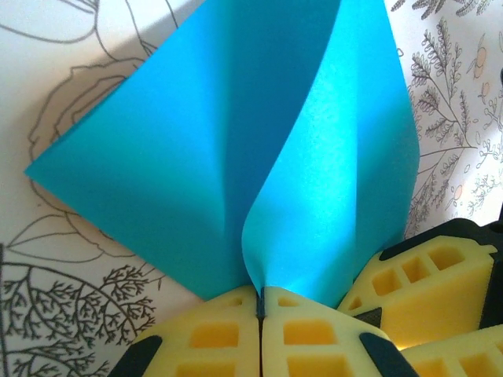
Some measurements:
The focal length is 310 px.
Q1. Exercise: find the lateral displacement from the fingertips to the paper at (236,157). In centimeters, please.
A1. My estimate is 0.6 centimeters to the left.

